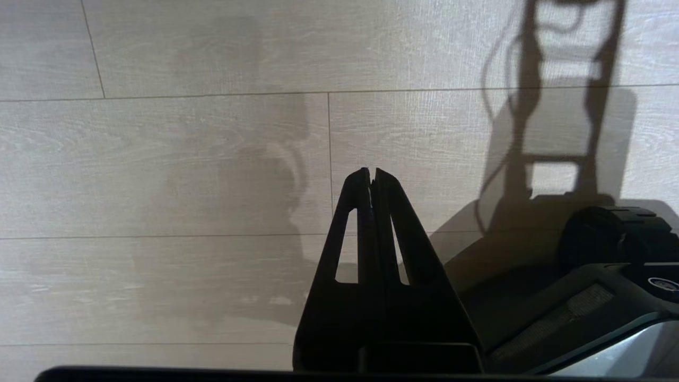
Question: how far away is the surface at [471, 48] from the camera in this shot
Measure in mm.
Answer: 413 millimetres

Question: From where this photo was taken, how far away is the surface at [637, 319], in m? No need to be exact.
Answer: 0.25 metres

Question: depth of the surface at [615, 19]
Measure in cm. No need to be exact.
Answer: 40 centimetres

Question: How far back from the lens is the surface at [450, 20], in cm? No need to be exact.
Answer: 40 centimetres

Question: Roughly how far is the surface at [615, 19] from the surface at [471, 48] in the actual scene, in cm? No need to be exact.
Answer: 17 centimetres

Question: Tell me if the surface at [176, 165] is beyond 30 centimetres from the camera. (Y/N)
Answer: Y

